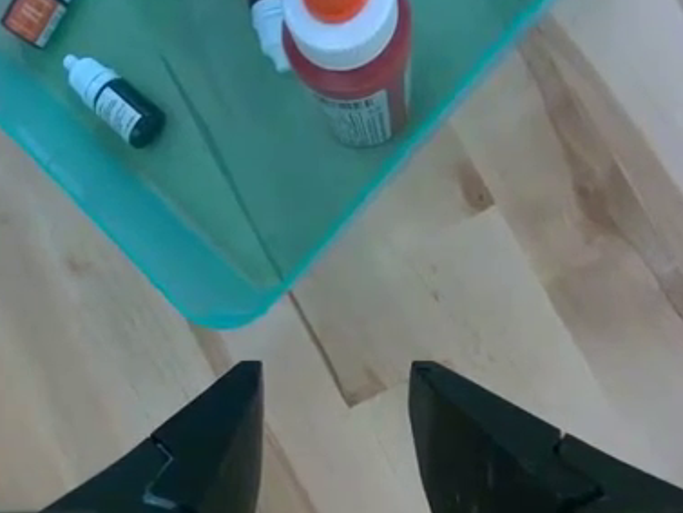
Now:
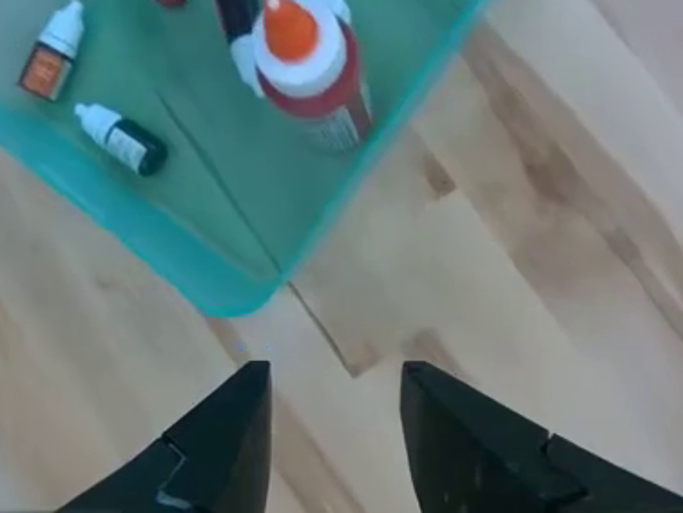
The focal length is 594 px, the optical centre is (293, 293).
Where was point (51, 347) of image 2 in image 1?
[9, 331]
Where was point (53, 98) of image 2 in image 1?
[40, 45]
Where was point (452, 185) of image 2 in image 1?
[489, 200]
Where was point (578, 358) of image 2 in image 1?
[611, 414]
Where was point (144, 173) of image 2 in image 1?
[135, 143]
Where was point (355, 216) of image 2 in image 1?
[374, 222]
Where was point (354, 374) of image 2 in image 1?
[351, 402]
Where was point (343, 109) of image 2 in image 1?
[381, 93]
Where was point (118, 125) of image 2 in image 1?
[111, 85]
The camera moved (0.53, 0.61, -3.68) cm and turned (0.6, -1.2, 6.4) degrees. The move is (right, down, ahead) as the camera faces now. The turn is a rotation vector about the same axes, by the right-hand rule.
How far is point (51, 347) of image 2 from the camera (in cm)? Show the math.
In image 1: (9, 331)
Lens distortion: small
Without the rotation = (9, 331) rotated by (-0.6, 1.2, -6.4) degrees = (30, 367)
Disparity in x = 30 - 51 = -21 px
Pixels from centre = 30 - 293 = -263 px
Depth = (focal length * move right - pixels from centre * move ahead) / disparity = (594 * 0.53 - (-263) * (-3.68)) / (-21) = (314.82 - 967.84) / (-21) = -653.02 / (-21) = 31.1 cm
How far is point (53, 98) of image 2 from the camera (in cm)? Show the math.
In image 1: (40, 45)
Lens distortion: small
Without the rotation = (40, 45) rotated by (-0.6, 1.2, -6.4) degrees = (30, 83)
Disparity in x = 30 - 53 = -23 px
Pixels from centre = 30 - 293 = -263 px
Depth = (focal length * move right - pixels from centre * move ahead) / disparity = (594 * 0.53 - (-263) * (-3.68)) / (-23) = (314.82 - 967.84) / (-23) = -653.02 / (-23) = 28.4 cm
